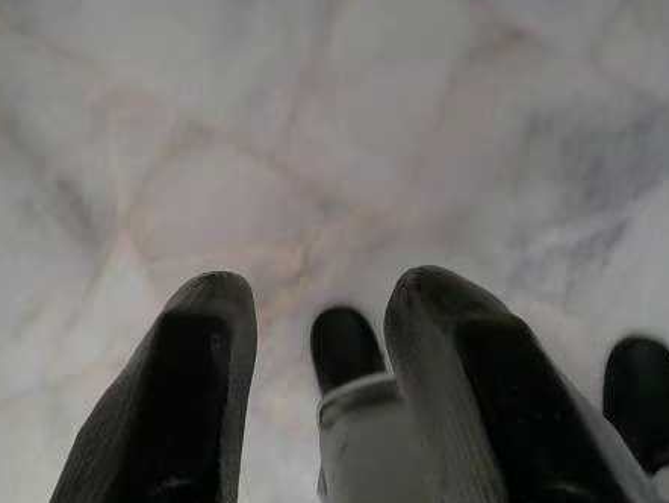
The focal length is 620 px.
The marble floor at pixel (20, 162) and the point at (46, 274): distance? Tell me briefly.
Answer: approx 5.2 inches
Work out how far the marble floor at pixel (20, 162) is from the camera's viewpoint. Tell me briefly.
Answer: 26.3 inches or so.
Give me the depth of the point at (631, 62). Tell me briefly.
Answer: The camera is 26.9 inches from the point at (631, 62).
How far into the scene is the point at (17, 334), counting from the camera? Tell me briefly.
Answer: 25.9 inches from the camera.
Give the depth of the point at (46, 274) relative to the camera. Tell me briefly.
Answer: Roughly 26.0 inches.
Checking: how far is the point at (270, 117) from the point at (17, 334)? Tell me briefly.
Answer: Around 14.6 inches.
